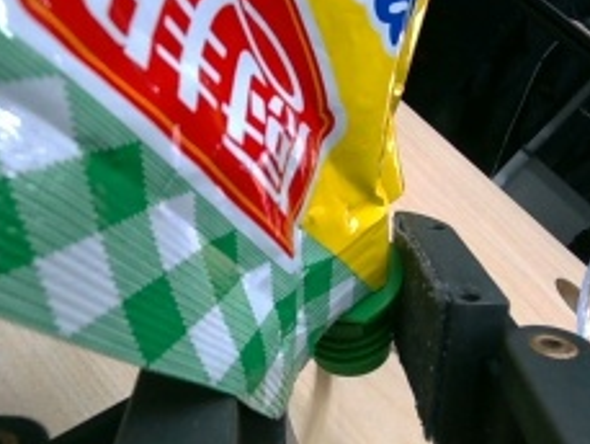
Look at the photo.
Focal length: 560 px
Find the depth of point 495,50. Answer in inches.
71.2 in or so.
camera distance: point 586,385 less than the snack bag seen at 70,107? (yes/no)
no
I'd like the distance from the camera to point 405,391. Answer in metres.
Roughly 0.264 m.
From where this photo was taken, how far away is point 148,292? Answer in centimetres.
Roughly 5.7 cm.
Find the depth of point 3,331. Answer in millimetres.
That's 182 mm.
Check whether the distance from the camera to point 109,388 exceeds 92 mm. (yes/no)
yes
